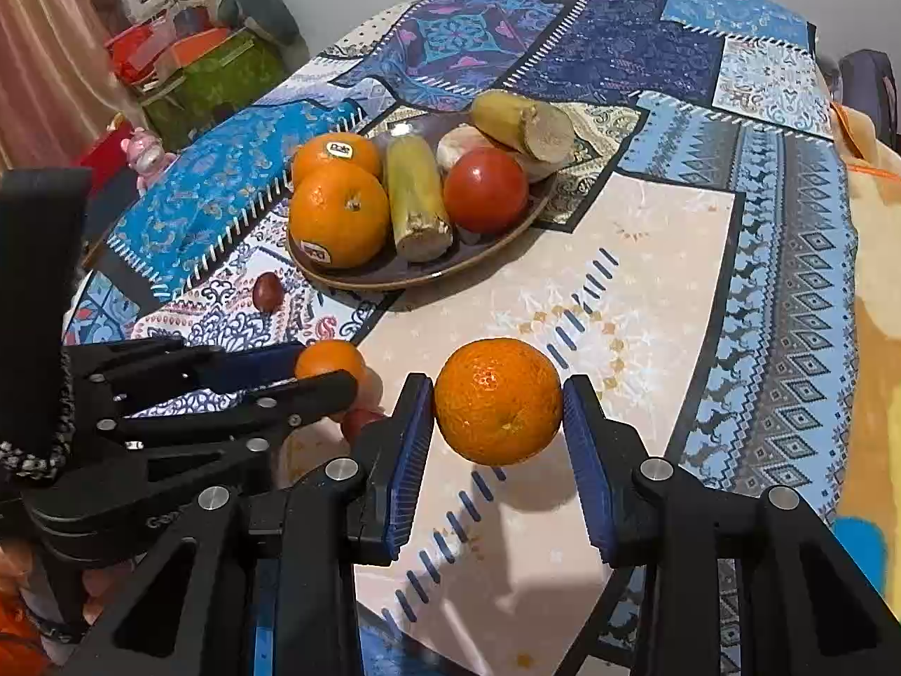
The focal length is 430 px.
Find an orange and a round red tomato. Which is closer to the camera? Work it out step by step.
Orange: pixel (497, 395), depth ≈ 11.1 cm
Round red tomato: pixel (485, 186), depth ≈ 22.8 cm
Compare the depths: 11.1 < 22.8
Closer to the camera: orange
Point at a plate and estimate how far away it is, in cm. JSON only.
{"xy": [345, 278], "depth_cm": 24.3}
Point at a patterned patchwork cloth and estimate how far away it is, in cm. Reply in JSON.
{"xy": [707, 263], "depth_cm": 22.1}
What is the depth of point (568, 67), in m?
0.421
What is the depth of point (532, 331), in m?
0.212
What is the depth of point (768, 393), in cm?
16.8
